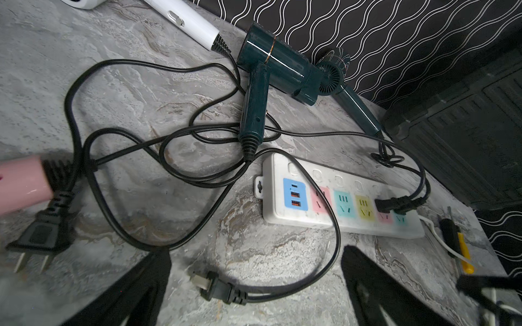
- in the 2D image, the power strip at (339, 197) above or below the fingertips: Above.
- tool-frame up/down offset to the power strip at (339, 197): Down by 7.8 cm.
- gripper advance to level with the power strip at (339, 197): 13.9 cm.
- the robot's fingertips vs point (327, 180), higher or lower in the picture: Lower.
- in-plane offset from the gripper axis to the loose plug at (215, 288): Left by 3.4 cm, then down by 7.1 cm.
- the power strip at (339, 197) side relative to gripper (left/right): Right.
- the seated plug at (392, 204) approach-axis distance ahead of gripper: 15.5 cm.
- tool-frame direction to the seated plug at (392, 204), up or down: Down.
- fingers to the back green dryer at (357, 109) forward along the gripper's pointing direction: 33.2 cm.
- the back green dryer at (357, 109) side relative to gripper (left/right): Right.
